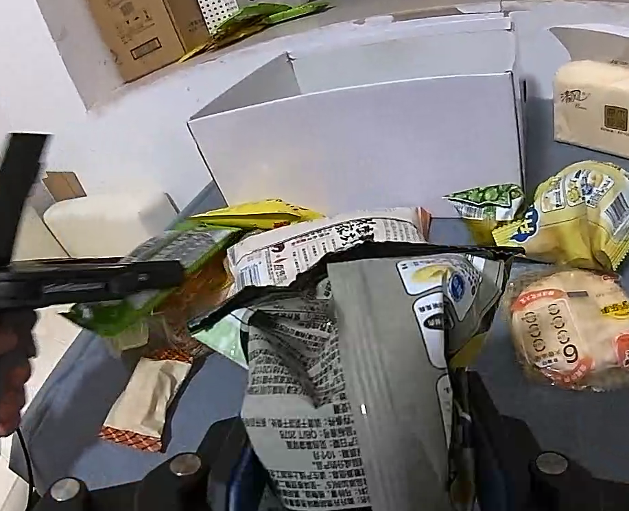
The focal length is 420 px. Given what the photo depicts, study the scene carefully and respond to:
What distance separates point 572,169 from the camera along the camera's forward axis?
0.22 metres

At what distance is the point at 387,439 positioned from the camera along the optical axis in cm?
8.0

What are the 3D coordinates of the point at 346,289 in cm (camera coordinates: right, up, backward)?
(0.8, -0.8, -10.3)

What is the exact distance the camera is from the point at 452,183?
0.30 meters

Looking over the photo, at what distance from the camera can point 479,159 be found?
0.28 m

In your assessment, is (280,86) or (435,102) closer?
(435,102)

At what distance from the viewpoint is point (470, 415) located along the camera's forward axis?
0.09 meters

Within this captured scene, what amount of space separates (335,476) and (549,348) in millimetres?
163

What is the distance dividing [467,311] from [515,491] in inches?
2.03

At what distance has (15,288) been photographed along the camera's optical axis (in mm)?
186

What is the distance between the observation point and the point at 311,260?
0.894 feet

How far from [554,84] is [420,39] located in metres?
0.16

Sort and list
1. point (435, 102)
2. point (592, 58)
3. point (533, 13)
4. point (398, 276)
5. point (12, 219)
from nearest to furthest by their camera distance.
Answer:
point (398, 276) < point (12, 219) < point (435, 102) < point (592, 58) < point (533, 13)

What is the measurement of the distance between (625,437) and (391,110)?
253 mm

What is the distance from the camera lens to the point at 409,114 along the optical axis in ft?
0.92

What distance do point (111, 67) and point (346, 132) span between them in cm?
89.3

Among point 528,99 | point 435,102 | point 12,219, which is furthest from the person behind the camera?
point 528,99

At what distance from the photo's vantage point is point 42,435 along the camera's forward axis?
29.5 cm

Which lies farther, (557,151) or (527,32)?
(527,32)

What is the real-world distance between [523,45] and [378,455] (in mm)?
512

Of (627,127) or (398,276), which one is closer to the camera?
(398,276)

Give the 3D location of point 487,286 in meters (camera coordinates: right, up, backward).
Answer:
(0.049, -0.009, -0.112)

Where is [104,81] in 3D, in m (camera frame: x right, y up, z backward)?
(-0.534, 0.433, -0.899)
